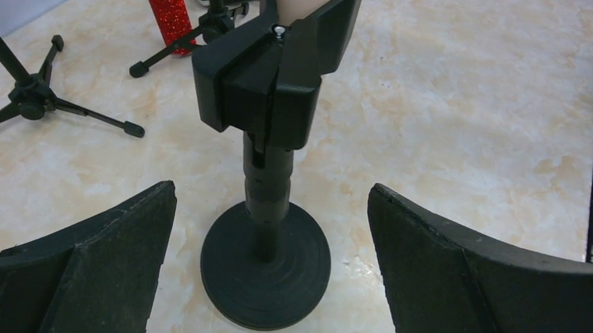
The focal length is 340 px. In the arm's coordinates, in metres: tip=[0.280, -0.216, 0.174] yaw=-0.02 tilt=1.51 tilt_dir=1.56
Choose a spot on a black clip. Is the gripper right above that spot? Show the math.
Black clip: at (269, 87)
Where the gripper would land: (268, 192)
Offset right in the picture: about 0.002 m
Offset up in the picture: about -0.002 m
Picture right, in the arm's axes = (cos(yaw), sin(yaw)) = (cos(-0.02), sin(-0.02)) = (1.000, -0.020)
Picture up, in the arm's axes = (-sin(yaw), cos(yaw)) = (0.020, 1.000)
Move = offset right * picture right + offset up * picture up = 0.002 * (1.000, -0.020) + (-0.002) * (0.020, 1.000) = (0.002, -0.002) m
Target = tip + move = (0.280, -0.216) + (0.002, -0.002) = (0.282, -0.218) m
Distance to move = sqrt(0.002^2 + (-0.002)^2) = 0.003 m
Lined up (within 0.02 m)? 0.003 < 0.02, so yes
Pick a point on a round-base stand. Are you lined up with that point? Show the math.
Round-base stand: at (266, 269)
Where the gripper would land: (268, 192)
Offset right in the picture: about -0.005 m
Offset up in the picture: about 0.011 m, after correcting for the viewing angle (in raw pixels, the point is below the landing spot)
Picture right, in the arm's axes = (cos(yaw), sin(yaw)) = (cos(-0.02), sin(-0.02)) = (1.000, -0.020)
Picture up, in the arm's axes = (-sin(yaw), cos(yaw)) = (0.020, 1.000)
Move = offset right * picture right + offset up * picture up = -0.005 * (1.000, -0.020) + 0.011 * (0.020, 1.000) = (-0.005, 0.011) m
Target = tip + move = (0.280, -0.216) + (-0.005, 0.011) = (0.275, -0.205) m
Distance to move = sqrt((-0.005)^2 + 0.011^2) = 0.012 m
Lined up (within 0.02 m)? 0.012 < 0.02, so yes
